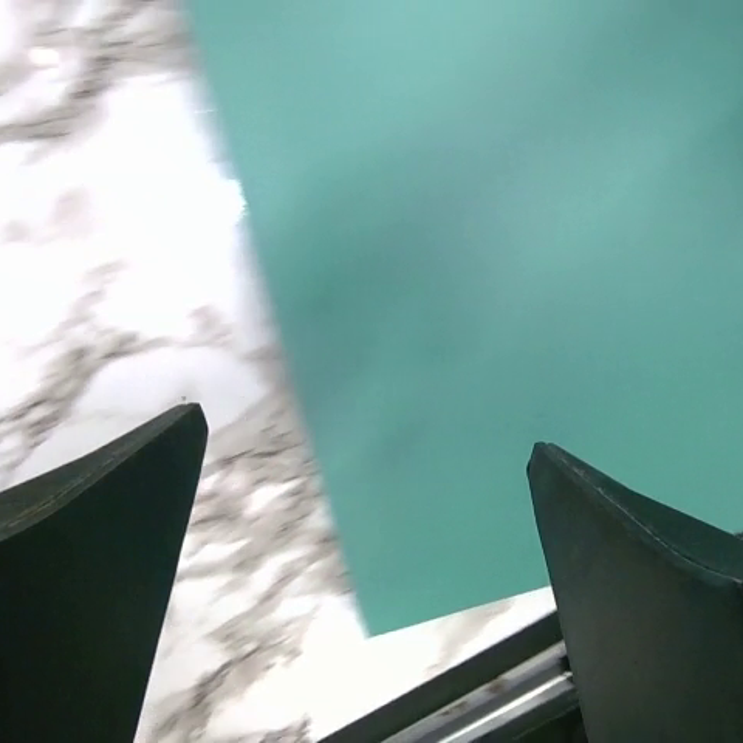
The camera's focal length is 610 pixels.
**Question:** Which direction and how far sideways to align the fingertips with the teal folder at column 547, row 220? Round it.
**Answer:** Right by 3in

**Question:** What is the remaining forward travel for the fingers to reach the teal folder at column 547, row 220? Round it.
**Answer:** 5in

